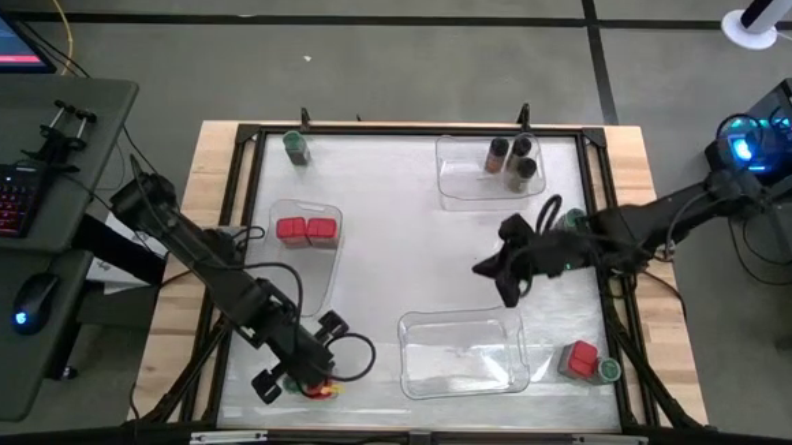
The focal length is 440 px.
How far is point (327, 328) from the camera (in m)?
0.762
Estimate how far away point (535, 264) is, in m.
0.710
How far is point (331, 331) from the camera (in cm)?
75.6
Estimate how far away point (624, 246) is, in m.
0.640
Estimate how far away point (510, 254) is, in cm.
76.8
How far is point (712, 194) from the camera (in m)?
0.655
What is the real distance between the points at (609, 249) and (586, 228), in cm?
4.5
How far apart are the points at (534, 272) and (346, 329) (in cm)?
34.0
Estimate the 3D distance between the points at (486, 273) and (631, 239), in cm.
24.6
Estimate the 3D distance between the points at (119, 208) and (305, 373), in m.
0.383
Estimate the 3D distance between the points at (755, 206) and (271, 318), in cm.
76.5
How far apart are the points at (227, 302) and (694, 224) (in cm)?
79.6
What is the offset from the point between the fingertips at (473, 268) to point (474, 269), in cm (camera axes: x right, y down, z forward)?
0.2, 0.2, -0.6
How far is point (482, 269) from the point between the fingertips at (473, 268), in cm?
2.5
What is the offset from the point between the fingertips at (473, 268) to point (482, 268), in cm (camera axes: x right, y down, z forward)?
1.4, -0.4, -2.2
